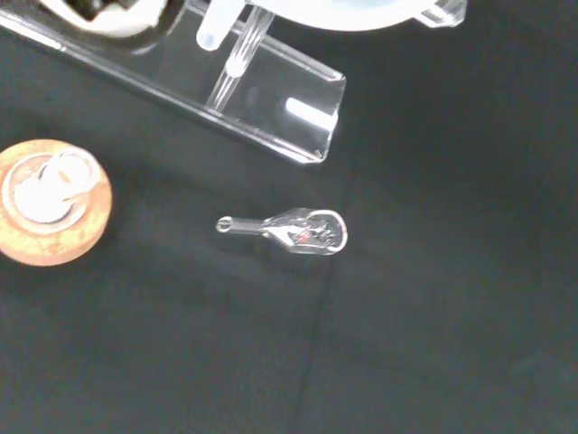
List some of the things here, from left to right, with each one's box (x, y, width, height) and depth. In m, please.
- clear acrylic stand: [0, 0, 346, 165], 0.482 m
- round wooden lid: [0, 139, 112, 127], 0.351 m

